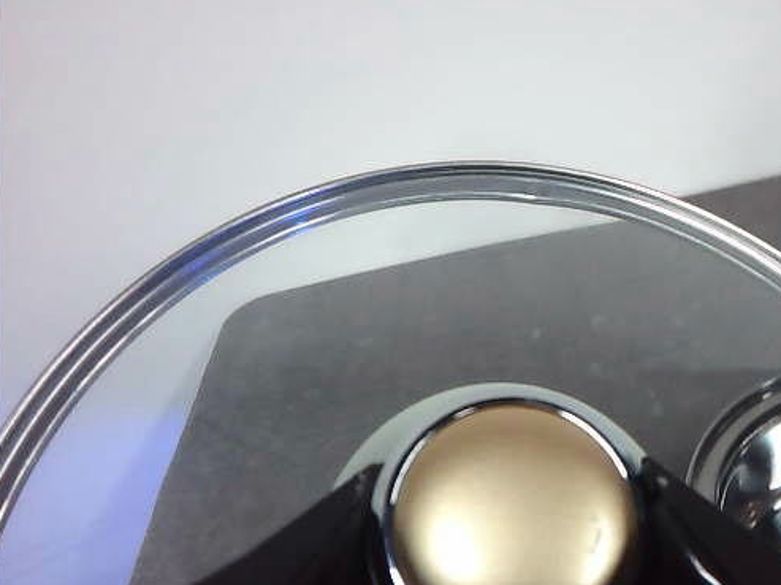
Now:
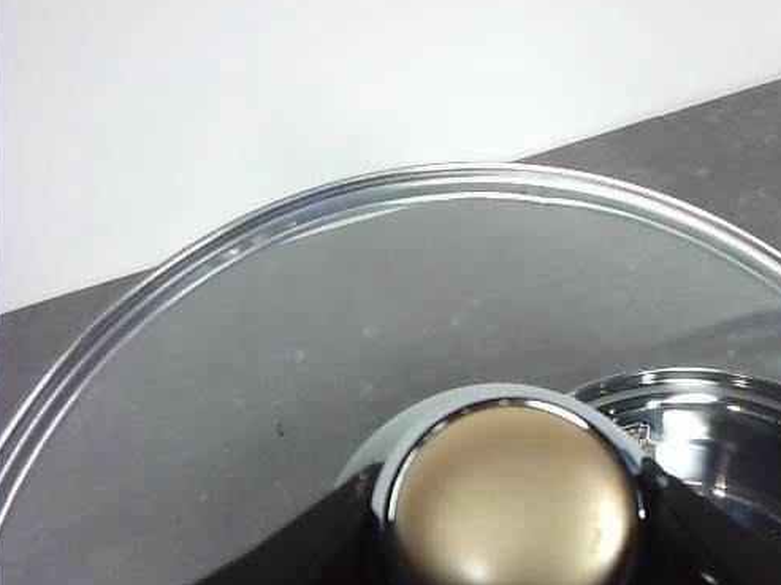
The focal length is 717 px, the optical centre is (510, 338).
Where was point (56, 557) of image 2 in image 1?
[334, 468]
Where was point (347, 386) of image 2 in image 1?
[572, 362]
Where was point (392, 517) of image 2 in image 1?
moved
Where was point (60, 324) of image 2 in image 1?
[341, 290]
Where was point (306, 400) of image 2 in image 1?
[536, 370]
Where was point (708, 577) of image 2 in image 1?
on the gripper
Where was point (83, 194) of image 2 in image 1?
hidden
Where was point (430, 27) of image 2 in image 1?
[677, 47]
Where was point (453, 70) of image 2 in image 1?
[694, 86]
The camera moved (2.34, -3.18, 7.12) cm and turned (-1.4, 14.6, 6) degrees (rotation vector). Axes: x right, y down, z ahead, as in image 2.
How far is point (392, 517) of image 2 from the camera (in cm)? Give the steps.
In image 1: it moved, so can't triangulate
Depth ≈ 10.9 cm
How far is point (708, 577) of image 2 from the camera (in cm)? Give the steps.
In image 1: it moves with the camera, so can't triangulate
Depth ≈ 9.1 cm
